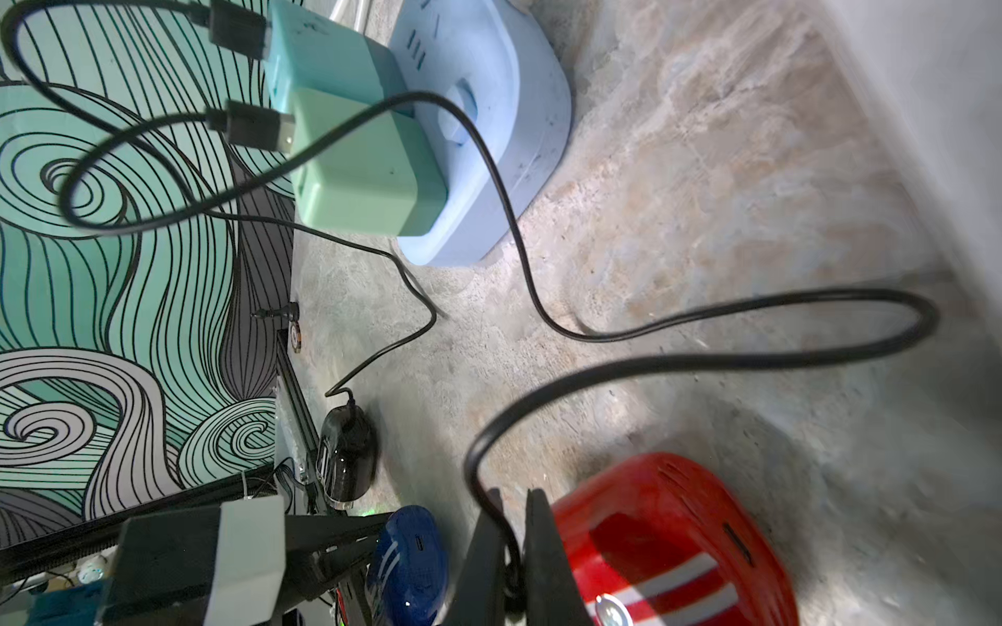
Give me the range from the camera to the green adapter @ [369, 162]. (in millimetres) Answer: Estimated at 115 millimetres.
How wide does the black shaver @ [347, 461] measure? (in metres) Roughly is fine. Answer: I'd estimate 0.05 metres.
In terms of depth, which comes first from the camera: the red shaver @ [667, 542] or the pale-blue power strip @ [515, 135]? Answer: The red shaver is in front.
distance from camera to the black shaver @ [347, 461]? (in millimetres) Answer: About 270 millimetres from the camera.
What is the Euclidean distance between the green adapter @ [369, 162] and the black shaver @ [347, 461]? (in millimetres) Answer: I'd say 232 millimetres.
